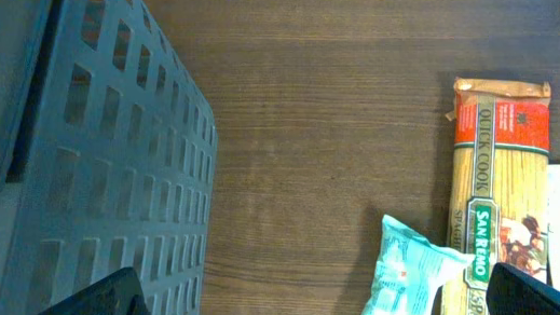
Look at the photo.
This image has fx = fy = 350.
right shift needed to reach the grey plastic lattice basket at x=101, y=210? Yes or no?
no
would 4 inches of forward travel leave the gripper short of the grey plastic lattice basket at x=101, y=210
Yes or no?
no
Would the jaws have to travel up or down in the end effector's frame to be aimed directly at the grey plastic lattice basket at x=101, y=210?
down
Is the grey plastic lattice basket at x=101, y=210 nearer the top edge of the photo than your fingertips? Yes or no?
yes
